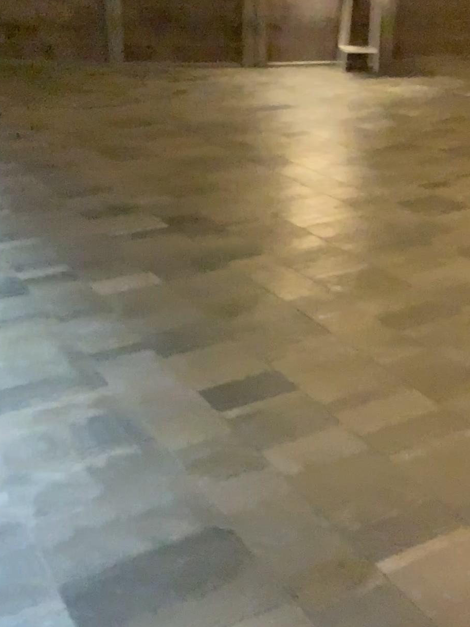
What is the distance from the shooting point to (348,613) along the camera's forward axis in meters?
2.38

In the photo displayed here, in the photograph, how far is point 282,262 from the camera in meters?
4.95

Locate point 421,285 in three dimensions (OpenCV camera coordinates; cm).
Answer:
(106, -16, 465)

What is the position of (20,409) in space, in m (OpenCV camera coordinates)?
(-0.90, 0.40, 3.43)

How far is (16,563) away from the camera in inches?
101

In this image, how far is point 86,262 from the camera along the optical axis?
4.91 meters

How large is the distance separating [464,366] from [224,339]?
114cm

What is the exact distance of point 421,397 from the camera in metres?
3.53

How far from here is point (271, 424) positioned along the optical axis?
3.33m

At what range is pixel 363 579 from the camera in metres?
2.52

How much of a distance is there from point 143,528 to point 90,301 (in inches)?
75.3

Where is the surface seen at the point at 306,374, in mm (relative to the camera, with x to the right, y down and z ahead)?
(320, 275, 3704)

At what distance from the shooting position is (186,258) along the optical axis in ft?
16.3

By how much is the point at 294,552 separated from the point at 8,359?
1809 mm

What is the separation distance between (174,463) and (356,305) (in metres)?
1.69

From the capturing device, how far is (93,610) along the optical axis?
2.39m
